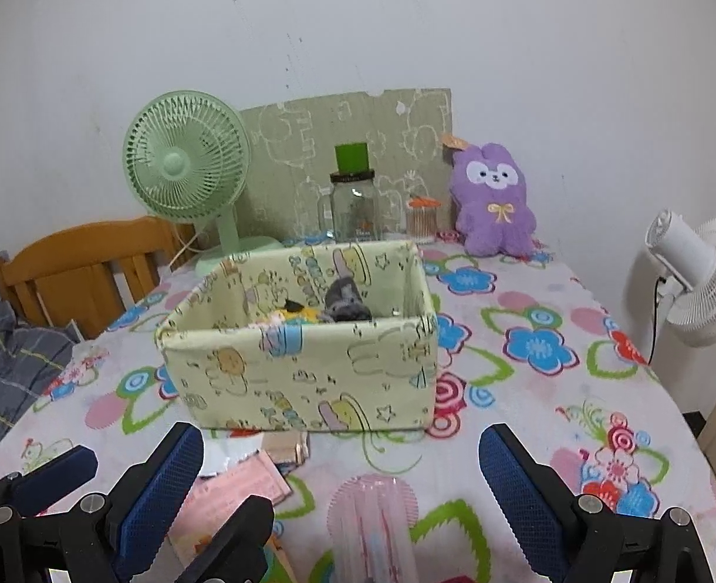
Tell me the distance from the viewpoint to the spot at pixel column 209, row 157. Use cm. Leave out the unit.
46.1
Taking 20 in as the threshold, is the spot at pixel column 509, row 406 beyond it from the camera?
No
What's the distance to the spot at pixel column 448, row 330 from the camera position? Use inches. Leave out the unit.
14.7
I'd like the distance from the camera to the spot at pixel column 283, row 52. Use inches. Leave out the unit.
22.5
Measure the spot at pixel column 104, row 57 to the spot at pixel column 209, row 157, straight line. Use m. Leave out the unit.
0.539
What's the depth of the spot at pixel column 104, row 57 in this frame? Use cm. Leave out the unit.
55.9
